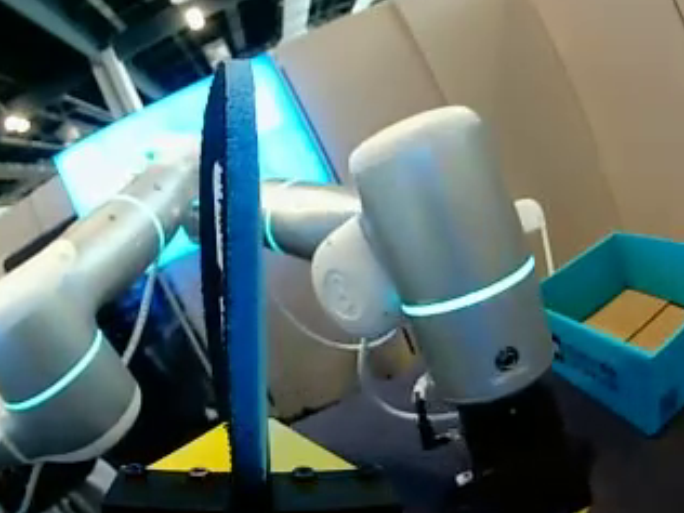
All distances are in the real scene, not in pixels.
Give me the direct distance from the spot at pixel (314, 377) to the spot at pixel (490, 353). approx. 224.0 cm
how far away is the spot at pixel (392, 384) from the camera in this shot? approx. 103.3 cm
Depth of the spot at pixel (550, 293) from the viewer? approx. 85.6 cm
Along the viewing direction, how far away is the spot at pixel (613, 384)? approx. 58.5 cm
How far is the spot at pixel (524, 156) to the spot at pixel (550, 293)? approx. 158.2 cm
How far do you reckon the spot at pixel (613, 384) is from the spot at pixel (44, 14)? approx. 484.4 cm
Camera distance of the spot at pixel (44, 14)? approx. 322.4 cm
